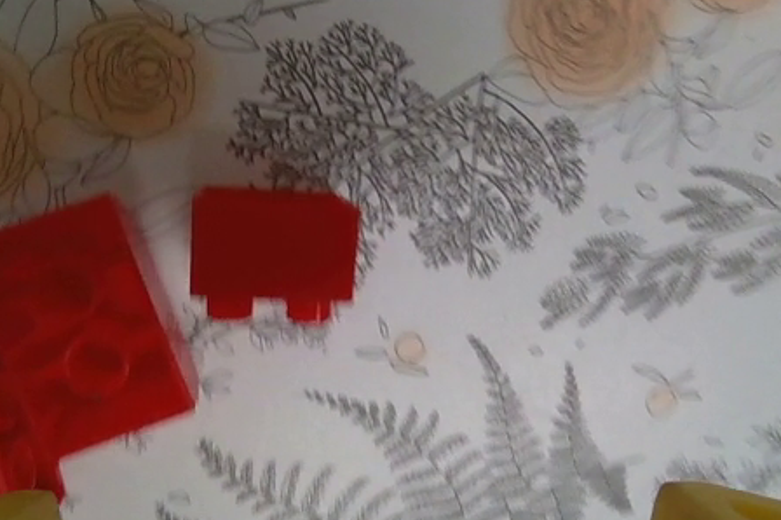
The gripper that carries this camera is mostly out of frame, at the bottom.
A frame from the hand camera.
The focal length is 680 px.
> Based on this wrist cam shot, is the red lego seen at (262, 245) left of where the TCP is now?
yes
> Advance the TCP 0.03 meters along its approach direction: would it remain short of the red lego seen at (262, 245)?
yes
